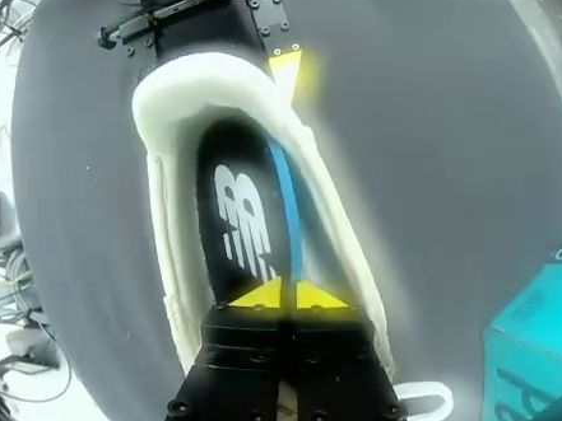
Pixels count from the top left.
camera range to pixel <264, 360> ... 0.074 metres
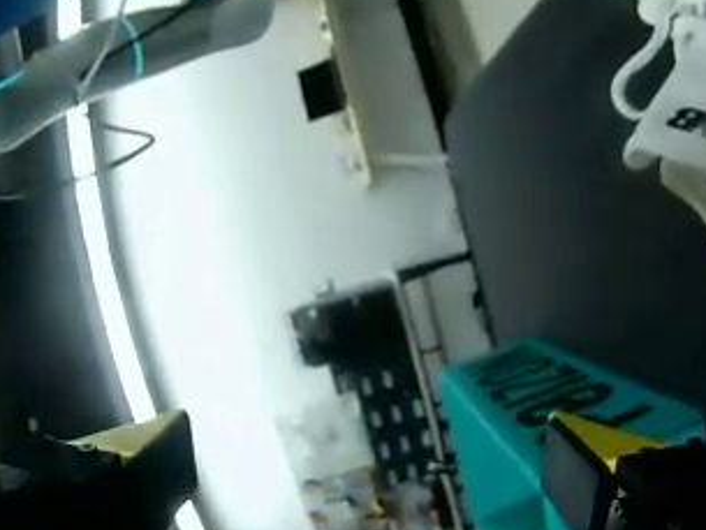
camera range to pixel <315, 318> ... 2.868 metres
